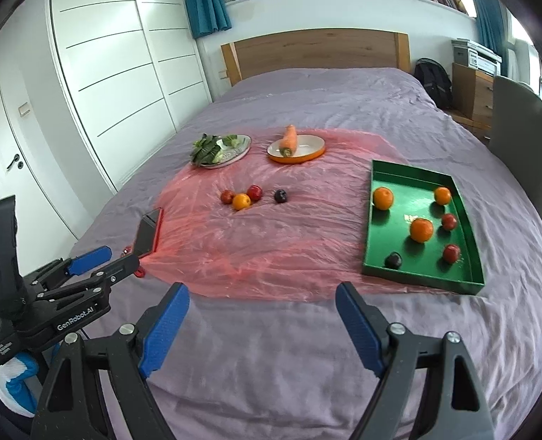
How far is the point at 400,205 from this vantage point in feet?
1.259

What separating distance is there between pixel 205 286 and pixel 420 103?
4.410ft

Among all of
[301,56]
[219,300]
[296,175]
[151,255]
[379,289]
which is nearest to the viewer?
[379,289]

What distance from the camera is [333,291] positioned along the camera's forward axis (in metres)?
0.284

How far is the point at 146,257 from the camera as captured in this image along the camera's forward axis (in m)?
0.411

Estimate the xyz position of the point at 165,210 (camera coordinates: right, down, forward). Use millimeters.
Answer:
(-274, -27, 520)

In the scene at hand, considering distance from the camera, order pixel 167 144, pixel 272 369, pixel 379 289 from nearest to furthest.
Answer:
1. pixel 272 369
2. pixel 379 289
3. pixel 167 144

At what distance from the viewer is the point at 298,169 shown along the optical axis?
1.661 ft

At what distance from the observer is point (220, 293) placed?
316 mm

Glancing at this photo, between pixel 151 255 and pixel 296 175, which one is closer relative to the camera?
pixel 151 255

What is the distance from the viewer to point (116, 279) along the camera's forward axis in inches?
6.01

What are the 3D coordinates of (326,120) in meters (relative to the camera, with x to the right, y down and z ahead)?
(0.215, -0.380, 0.755)

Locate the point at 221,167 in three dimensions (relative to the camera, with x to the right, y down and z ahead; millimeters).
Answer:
(-144, -154, 615)

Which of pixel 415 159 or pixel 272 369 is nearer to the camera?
pixel 272 369

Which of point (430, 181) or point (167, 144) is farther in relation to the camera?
point (167, 144)

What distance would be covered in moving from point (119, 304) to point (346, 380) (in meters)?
0.408

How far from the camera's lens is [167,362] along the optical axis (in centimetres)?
24.2

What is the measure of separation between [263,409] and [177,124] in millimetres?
1716

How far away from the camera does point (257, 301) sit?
0.975 feet

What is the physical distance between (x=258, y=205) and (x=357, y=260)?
0.232m

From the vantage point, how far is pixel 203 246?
1.287ft

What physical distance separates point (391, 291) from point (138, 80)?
5.180 feet

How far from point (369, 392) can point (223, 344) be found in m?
0.201
